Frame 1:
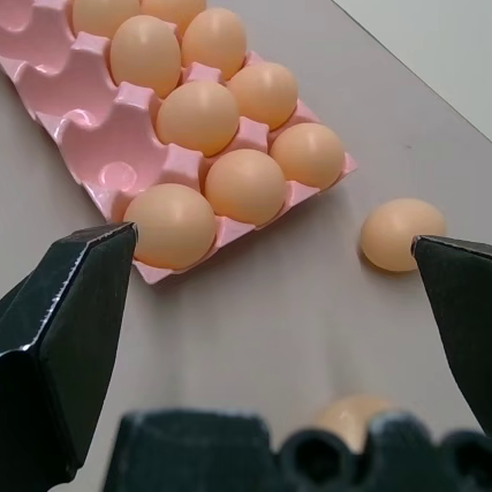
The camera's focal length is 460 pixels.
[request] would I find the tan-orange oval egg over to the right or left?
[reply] left
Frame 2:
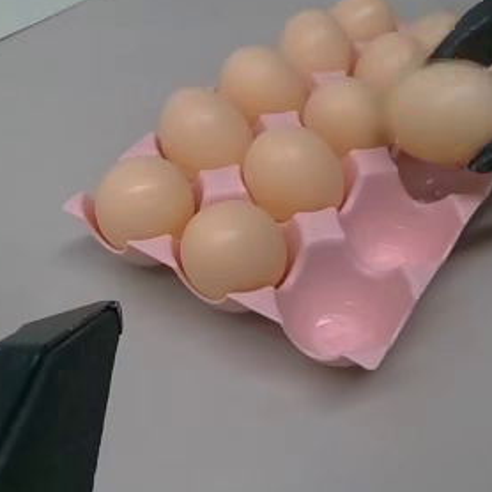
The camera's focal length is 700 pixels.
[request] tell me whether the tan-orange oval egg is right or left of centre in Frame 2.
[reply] left
